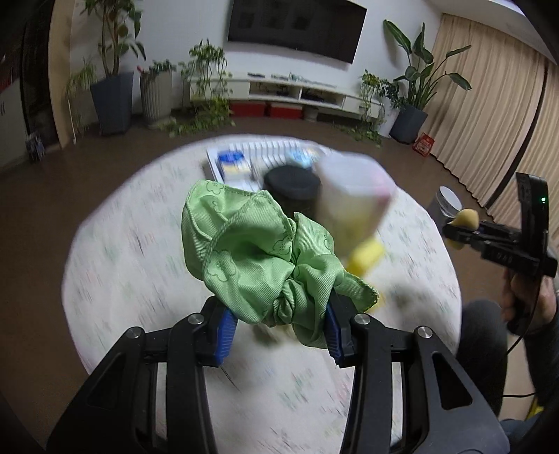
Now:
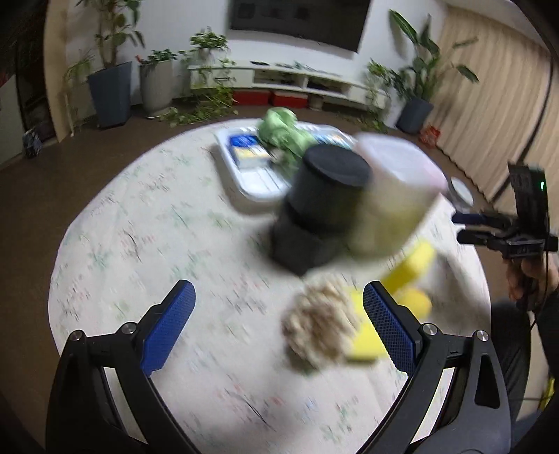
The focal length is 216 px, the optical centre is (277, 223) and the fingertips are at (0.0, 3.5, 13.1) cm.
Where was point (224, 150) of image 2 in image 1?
[213, 165]
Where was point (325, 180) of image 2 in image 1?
[278, 194]
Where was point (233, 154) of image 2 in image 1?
[221, 169]
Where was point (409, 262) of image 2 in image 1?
[355, 260]
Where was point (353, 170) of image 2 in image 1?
[304, 185]
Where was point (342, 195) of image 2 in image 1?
[294, 205]
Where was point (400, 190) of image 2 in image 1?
[350, 200]
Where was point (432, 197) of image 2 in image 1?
[382, 205]
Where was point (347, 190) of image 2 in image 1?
[298, 201]
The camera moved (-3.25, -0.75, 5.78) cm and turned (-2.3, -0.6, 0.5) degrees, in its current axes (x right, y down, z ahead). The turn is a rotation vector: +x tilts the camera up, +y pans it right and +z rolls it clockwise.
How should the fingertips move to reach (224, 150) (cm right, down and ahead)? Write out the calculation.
Match in image 1: (213, 165)
Lens distortion: too large to triangulate
Depth ≈ 30.0 cm
Right of the camera ≈ -7.8 cm
Down from the camera ≈ -10.7 cm
Offset = (right, down, depth) − fingertips = (-7.8, -10.7, 30.0) − (0.0, 3.5, 13.1) = (-7.8, -14.2, 16.9) cm
Would the fingertips close on that exact spot? no
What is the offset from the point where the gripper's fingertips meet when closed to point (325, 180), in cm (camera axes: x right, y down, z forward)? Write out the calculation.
Match in image 1: (278, 194)
Lens distortion: small
With the camera's turn undone = (278, 194) rotated by (2.3, 0.6, -0.5) degrees = (280, 185)
Shift in x = 280 − 325 = -45 px
Pixels from centre = 280 − 277 = 3 px
Depth = (focal length × move right − pixels from centre × move ahead) ÷ shift = (216 × (-3.25) − 3 × 5.78) ÷ (-45) = (-702 − 17.34) ÷ (-45) = -719.34 ÷ (-45) = 16.0 cm
Right of the camera = (x − centre x) × depth ÷ focal length = (325 − 277) × 16.0 ÷ 216 = 3.6 cm
Down from the camera = (y − centre y) × depth ÷ focal length = (180 − 223) × 16.0 ÷ 216 = -3.2 cm
Offset = (right, down, depth) − fingertips = (3.6, -3.2, 16.0) − (0.0, 3.5, 13.1) = (3.6, -6.7, 2.9) cm
Would the fingertips close on that exact spot? no
